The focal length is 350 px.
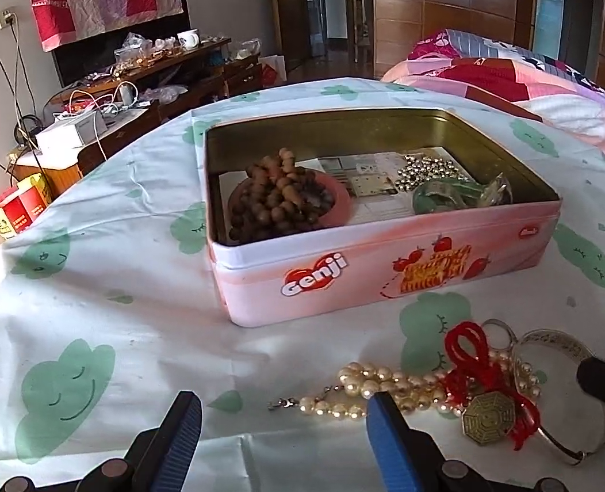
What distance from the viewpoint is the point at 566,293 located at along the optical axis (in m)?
0.165

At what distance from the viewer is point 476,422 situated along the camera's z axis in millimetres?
109

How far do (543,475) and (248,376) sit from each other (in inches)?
5.06

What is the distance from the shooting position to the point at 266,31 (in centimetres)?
262.4

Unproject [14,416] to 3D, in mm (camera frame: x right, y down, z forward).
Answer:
(-125, 67, 101)

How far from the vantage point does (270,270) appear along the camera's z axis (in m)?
0.139

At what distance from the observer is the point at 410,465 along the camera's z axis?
0.069 metres

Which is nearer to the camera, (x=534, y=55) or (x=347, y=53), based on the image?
(x=534, y=55)

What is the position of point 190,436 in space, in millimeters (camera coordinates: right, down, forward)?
(-34, 56, 91)

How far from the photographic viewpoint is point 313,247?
138 millimetres

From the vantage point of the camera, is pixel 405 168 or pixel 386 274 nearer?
pixel 386 274

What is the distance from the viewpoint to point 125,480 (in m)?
0.059

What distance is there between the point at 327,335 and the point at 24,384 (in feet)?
0.471

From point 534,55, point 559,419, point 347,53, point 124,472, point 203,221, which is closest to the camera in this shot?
point 124,472

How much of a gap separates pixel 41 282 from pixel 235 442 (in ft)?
0.481

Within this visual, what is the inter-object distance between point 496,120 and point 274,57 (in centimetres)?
267.2

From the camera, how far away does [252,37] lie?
2.455m

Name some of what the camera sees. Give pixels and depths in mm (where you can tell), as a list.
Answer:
- cluttered wooden cabinet (141, 84)
- pearl necklace (371, 392)
- red-corded brass charm (489, 412): 108 mm
- pink tin box (371, 268): 151 mm
- green bracelet (445, 196)
